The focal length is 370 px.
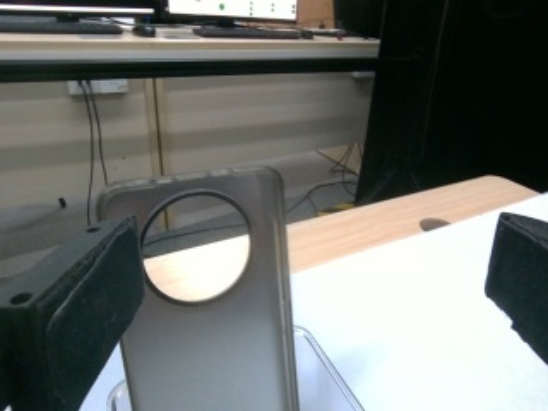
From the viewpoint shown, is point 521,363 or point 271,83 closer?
point 521,363

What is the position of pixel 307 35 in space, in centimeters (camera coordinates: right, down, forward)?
(15.4, -78.4, 170.4)

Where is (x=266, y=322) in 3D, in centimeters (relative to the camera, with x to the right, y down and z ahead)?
(-0.4, 5.7, 18.1)

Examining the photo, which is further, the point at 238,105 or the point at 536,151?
the point at 238,105

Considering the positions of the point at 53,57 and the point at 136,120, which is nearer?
the point at 53,57

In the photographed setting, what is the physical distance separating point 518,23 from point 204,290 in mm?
1457

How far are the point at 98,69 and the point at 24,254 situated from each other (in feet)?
3.322

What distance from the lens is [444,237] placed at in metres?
0.422

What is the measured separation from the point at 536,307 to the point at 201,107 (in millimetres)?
1454

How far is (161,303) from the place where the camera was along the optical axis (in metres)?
0.160

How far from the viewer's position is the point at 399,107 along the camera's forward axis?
140.6cm

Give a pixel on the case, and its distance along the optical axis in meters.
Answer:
(214, 341), 0.173 meters

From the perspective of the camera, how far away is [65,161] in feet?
4.040

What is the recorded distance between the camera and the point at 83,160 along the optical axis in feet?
4.119

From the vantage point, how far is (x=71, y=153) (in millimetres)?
1227

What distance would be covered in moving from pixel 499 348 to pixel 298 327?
0.624 feet

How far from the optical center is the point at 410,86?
4.517 feet

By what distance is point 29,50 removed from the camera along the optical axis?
1027 millimetres
